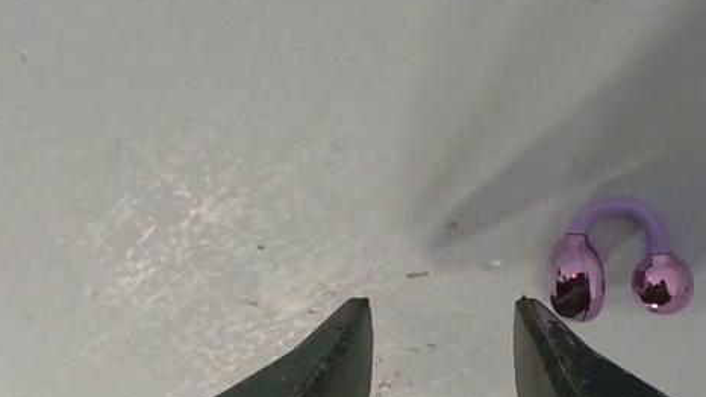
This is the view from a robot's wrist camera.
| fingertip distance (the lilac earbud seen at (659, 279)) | 4.8 cm |
